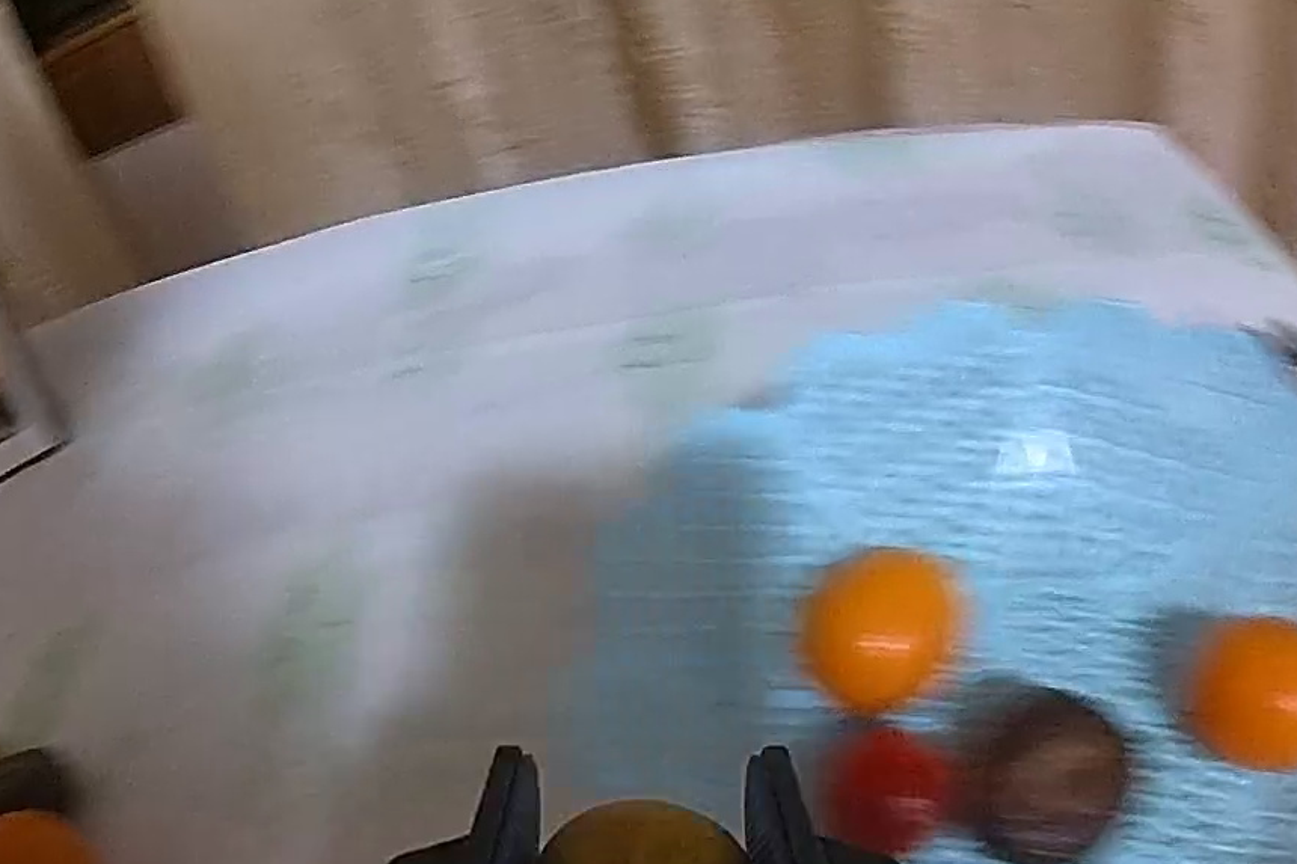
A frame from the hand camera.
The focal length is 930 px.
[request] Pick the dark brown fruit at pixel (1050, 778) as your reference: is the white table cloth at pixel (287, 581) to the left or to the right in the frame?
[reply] left
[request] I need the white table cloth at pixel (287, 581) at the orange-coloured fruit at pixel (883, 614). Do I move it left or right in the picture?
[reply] right
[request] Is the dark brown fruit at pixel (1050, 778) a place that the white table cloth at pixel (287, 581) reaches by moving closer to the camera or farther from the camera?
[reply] closer
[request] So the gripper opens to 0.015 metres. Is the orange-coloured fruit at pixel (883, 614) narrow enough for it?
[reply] no
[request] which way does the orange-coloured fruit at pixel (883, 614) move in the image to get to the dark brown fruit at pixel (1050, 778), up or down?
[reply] down
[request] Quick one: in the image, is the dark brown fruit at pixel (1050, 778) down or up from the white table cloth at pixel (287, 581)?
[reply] down
